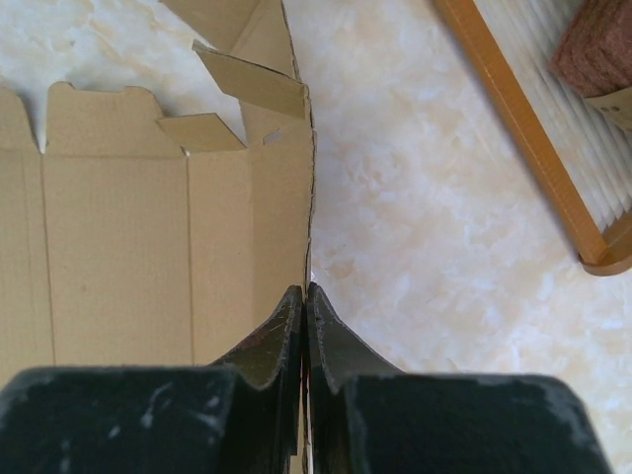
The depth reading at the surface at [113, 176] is 229mm.
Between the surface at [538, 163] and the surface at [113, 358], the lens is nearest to the surface at [113, 358].
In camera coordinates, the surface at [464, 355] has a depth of 333mm.
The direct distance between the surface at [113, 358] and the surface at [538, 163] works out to 327mm.
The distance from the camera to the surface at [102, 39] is 244mm.
